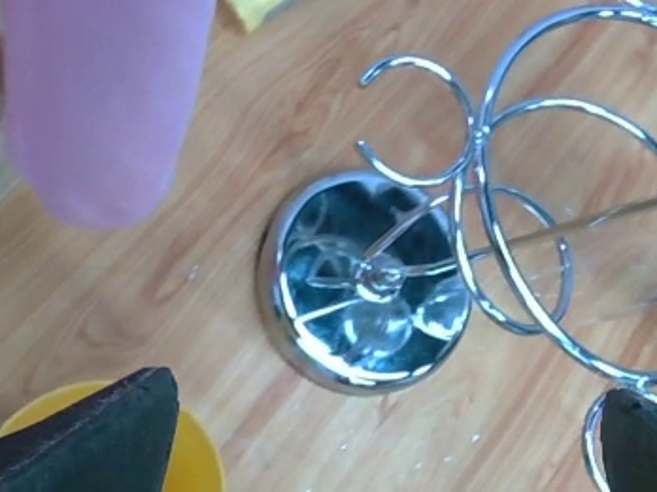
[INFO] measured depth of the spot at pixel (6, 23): 23.6cm
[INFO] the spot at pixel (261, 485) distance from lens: 43.8cm
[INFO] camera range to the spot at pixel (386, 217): 48.2cm
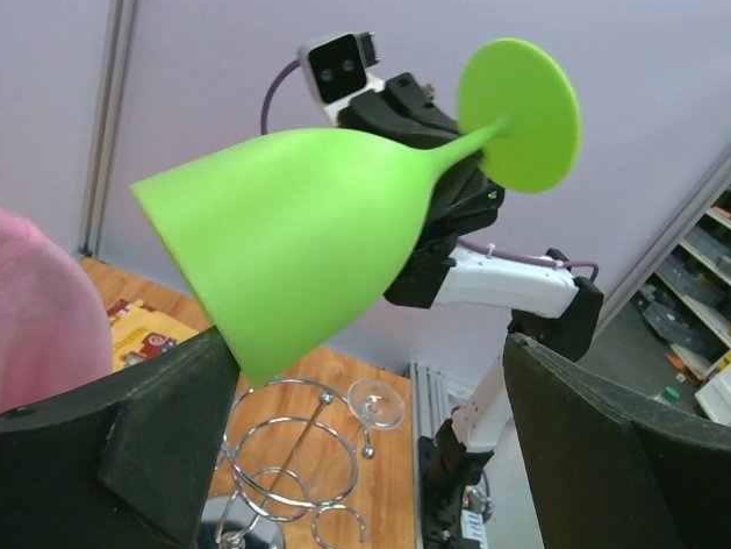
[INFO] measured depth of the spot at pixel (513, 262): 49.7cm
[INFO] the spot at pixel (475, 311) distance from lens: 96.7cm
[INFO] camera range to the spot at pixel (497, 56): 20.3cm
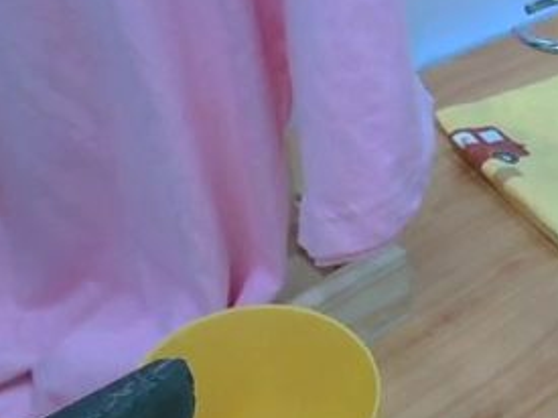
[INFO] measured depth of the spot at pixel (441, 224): 55.9cm
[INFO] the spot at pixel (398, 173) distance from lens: 32.6cm
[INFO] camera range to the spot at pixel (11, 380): 47.8cm
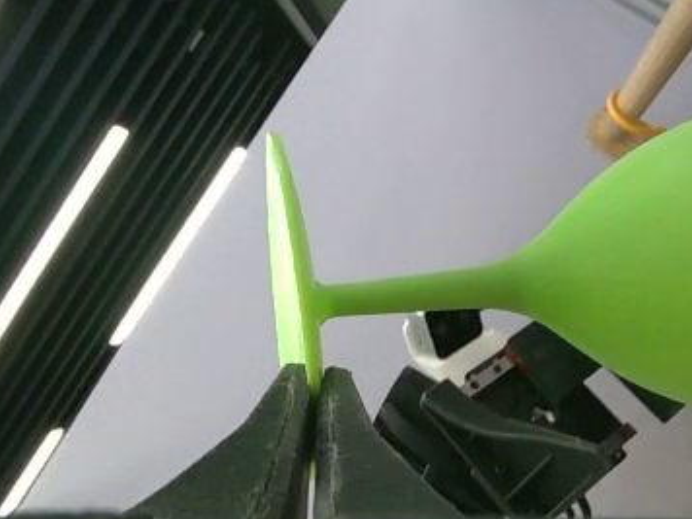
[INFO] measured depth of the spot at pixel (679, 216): 14.1cm
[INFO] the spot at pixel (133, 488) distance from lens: 102.3cm
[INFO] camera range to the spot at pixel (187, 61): 331.0cm
